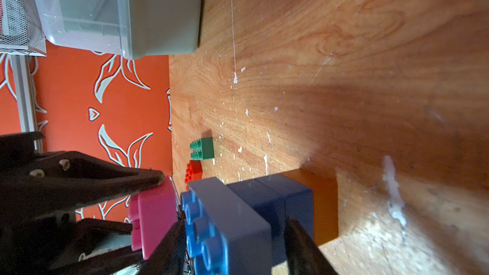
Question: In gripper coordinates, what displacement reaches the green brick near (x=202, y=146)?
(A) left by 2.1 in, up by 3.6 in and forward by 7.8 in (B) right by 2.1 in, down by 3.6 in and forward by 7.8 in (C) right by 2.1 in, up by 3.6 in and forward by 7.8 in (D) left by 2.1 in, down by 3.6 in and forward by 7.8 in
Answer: D

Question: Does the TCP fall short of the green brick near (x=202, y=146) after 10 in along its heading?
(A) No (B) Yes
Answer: A

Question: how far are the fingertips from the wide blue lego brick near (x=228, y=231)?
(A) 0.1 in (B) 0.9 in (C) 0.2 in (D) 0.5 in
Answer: B

